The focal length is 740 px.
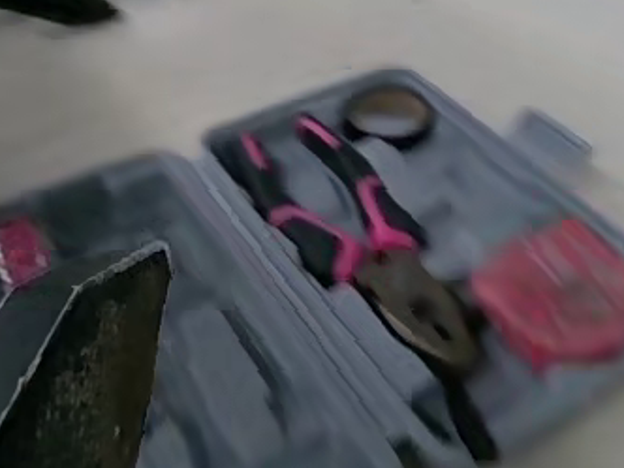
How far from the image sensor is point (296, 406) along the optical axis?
9.68 inches

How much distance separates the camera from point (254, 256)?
0.960 feet

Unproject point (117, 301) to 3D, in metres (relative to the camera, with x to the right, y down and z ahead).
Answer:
(-0.022, 0.008, 0.085)

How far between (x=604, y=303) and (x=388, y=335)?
0.259 ft

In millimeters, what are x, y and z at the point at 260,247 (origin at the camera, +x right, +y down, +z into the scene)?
(-20, 5, 295)

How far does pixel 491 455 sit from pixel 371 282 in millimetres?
80

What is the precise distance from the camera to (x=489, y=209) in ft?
1.011

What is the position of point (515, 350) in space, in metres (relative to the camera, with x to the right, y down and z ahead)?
(0.071, 0.041, 0.253)

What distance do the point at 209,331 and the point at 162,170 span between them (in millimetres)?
97

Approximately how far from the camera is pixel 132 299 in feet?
0.296

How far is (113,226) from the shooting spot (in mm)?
322

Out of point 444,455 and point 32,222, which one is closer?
point 444,455

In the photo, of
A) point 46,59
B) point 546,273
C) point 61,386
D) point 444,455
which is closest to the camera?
point 61,386

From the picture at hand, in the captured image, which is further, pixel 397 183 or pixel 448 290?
pixel 397 183

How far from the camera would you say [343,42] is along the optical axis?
42.8 centimetres

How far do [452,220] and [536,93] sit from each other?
118mm

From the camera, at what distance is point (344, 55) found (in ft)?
1.366

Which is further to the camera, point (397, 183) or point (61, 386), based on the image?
point (397, 183)

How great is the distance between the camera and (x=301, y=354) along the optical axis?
0.847ft

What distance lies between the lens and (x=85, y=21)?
0.463 metres

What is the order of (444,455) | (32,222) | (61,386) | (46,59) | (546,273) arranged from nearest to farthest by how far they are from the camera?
(61,386) < (444,455) < (546,273) < (32,222) < (46,59)

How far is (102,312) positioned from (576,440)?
0.654ft

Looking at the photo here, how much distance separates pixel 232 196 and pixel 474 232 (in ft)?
0.340
